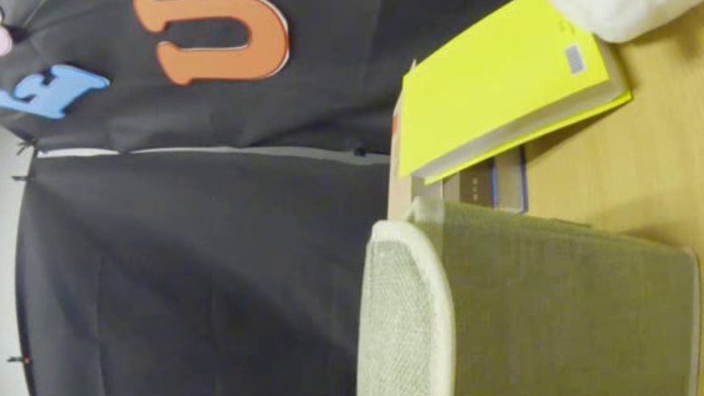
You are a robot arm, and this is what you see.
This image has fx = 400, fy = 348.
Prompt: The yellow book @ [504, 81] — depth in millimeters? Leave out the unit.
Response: 334

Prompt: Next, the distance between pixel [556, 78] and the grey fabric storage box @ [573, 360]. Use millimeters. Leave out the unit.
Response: 249

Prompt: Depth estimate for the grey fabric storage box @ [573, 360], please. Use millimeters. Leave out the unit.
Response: 132

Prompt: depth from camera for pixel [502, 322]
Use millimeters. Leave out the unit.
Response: 133

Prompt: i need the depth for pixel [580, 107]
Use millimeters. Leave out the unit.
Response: 271

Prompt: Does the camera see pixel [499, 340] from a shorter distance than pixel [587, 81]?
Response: Yep.

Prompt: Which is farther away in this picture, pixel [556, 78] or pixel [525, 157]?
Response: pixel [525, 157]

